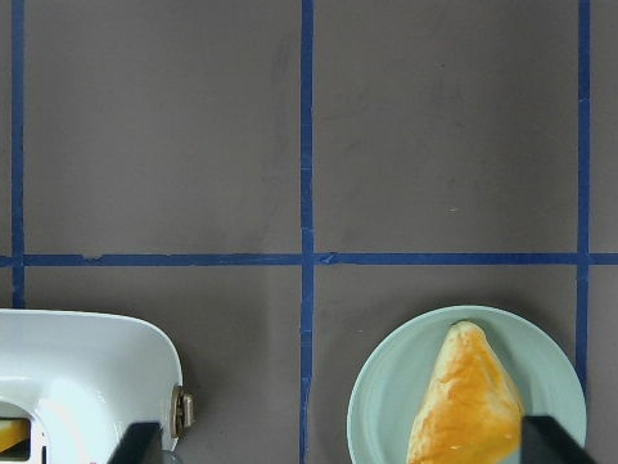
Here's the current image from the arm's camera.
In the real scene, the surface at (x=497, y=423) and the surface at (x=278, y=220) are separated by 24cm, point to point.
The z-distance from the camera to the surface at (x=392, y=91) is 51cm.
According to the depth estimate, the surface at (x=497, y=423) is 48cm from the camera.
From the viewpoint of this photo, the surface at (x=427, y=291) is 52cm away.
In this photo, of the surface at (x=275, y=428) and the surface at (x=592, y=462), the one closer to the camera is the surface at (x=592, y=462).
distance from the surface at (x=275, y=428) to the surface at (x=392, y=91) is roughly 31cm
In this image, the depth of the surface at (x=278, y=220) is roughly 51cm.
